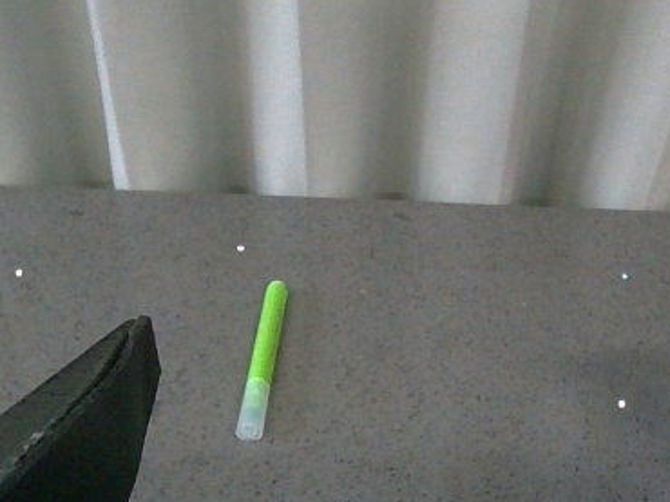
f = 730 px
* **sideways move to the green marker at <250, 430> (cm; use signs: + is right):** -8
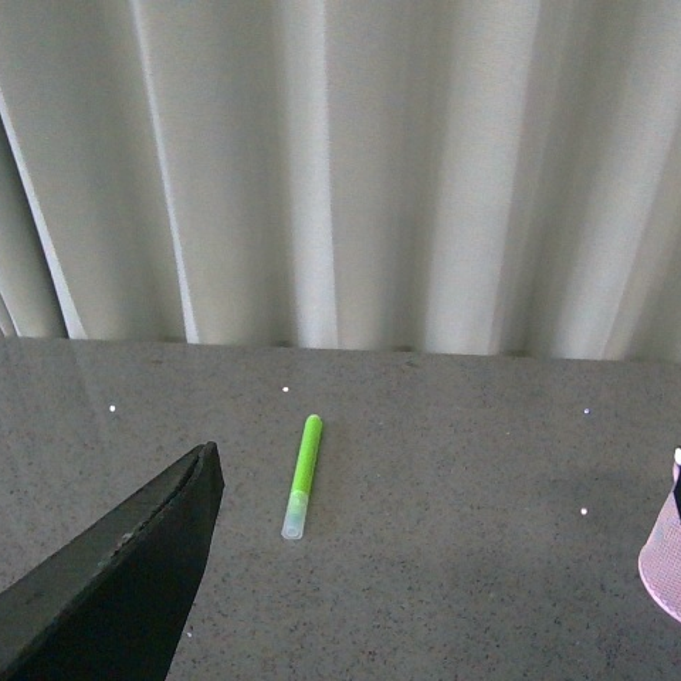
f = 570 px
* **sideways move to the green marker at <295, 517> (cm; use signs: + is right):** -8
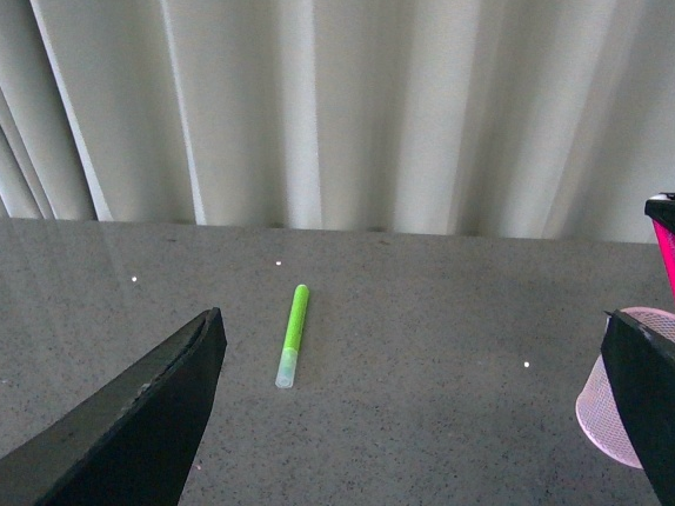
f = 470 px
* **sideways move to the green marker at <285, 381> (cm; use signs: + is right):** -8
